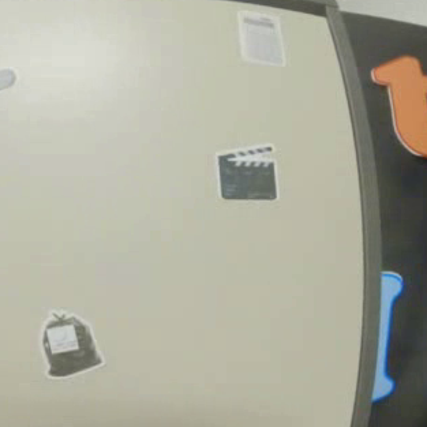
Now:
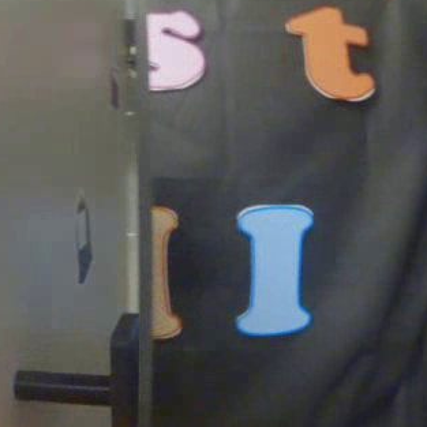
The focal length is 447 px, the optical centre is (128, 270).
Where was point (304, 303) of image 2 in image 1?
[390, 371]
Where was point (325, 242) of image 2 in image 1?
[412, 308]
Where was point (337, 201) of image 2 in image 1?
[423, 265]
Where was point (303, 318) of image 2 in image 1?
[388, 385]
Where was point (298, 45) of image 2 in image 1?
[383, 97]
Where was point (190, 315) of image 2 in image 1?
hidden
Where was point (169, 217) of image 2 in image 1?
hidden
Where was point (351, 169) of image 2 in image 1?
out of view
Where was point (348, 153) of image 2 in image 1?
out of view
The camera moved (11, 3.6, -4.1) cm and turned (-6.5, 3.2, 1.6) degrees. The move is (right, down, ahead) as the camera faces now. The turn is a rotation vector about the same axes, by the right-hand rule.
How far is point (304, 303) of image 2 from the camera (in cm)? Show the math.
Match in image 1: (390, 371)
Lens distortion: too large to triangulate
Depth by eye ≈ 88.3 cm
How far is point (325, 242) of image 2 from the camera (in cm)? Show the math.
Match in image 1: (412, 308)
Lens distortion: too large to triangulate
Depth by eye ≈ 86.0 cm
